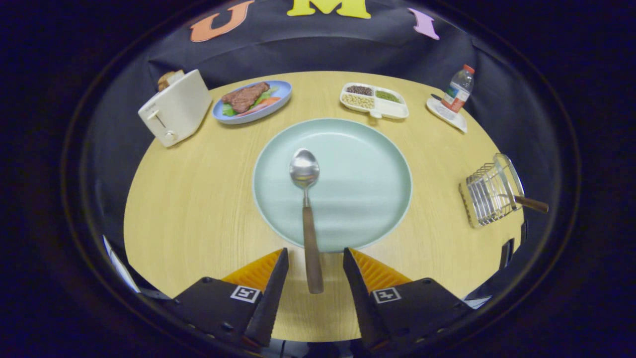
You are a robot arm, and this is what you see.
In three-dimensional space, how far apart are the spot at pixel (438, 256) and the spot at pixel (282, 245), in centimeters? roughly 22.5 cm
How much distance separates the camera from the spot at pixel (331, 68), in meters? roughly 0.539 m
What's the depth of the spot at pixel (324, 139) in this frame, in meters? roughly 0.256 m
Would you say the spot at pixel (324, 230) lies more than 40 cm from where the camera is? no
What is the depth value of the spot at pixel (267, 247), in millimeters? roughly 178 mm
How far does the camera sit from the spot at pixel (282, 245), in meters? roughly 0.180 m
